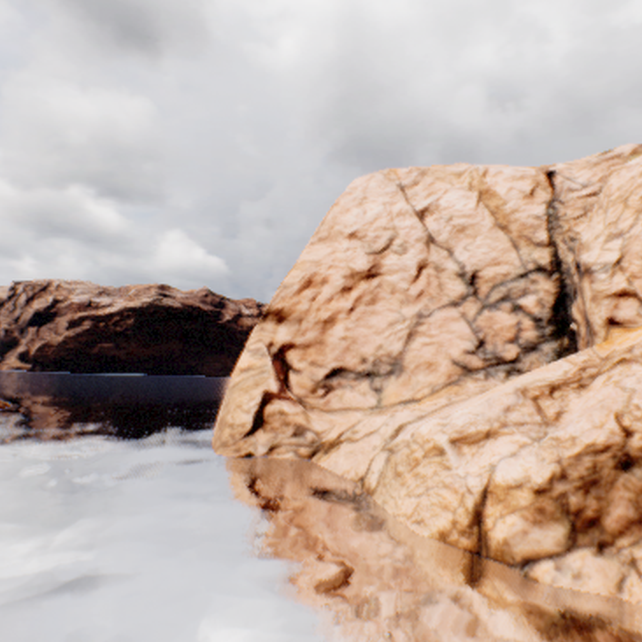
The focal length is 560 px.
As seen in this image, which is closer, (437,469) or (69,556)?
(69,556)

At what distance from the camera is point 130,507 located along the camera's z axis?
97.5ft

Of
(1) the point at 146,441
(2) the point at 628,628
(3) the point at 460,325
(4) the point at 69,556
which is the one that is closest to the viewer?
(2) the point at 628,628

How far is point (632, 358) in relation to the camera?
28595 millimetres

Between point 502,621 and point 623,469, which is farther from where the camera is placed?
point 623,469

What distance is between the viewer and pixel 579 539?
23.5 meters

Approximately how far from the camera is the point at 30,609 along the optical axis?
19647 millimetres

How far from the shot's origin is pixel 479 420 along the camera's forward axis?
29421 millimetres

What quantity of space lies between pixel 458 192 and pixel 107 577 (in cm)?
4657

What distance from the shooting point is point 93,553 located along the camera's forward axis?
24.0 m

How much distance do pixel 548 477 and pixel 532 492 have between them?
92 cm

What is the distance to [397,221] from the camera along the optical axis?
56719 mm

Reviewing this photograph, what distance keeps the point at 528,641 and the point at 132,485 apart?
23.0 metres

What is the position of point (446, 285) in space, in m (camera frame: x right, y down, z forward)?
(11.92, -3.54, 52.13)

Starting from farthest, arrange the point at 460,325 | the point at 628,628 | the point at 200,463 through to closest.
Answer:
1. the point at 460,325
2. the point at 200,463
3. the point at 628,628

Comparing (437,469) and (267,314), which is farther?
(267,314)

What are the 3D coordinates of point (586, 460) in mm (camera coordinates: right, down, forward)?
(11563, 5930, 24472)

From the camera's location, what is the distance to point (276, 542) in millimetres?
25814

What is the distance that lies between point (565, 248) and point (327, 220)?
24.4 meters

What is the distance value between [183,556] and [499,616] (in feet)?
40.4

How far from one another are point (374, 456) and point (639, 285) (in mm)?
20041

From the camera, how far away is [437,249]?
5402cm

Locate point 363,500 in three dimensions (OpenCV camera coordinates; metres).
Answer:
(2.51, 9.84, 32.30)
